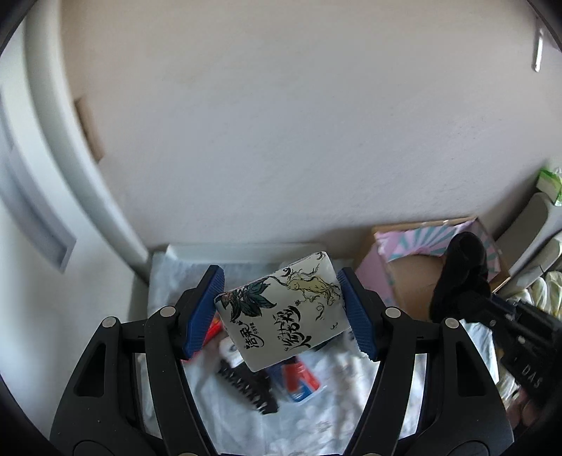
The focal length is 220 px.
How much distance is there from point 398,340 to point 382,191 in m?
0.270

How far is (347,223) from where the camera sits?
1.090ft

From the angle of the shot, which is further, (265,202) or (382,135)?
(265,202)

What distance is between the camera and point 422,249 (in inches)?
13.80

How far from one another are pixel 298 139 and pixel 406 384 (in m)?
0.233

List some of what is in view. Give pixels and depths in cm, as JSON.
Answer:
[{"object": "black toothed comb", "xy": [246, 386], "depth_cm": 22.2}, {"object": "red-and-blue packet", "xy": [298, 379], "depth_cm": 21.3}, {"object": "dark leaf design", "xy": [253, 298], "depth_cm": 9.4}, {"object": "plain off-white wall", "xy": [298, 122], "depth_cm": 20.9}]

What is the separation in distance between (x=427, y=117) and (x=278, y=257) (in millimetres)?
315

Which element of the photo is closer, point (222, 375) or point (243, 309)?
point (243, 309)

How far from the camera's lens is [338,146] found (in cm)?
23.3

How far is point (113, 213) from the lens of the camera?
0.244 metres

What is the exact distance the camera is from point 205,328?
3.16 inches

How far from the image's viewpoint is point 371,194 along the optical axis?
11.37 inches

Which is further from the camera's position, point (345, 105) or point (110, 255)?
point (110, 255)

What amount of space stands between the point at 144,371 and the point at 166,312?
277 millimetres

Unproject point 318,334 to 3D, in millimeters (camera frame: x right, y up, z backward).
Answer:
(18, -51, -92)

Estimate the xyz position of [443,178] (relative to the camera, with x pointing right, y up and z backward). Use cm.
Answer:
(26.3, 7.8, -26.7)

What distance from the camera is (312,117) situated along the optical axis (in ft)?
0.673

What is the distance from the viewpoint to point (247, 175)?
25.8 centimetres
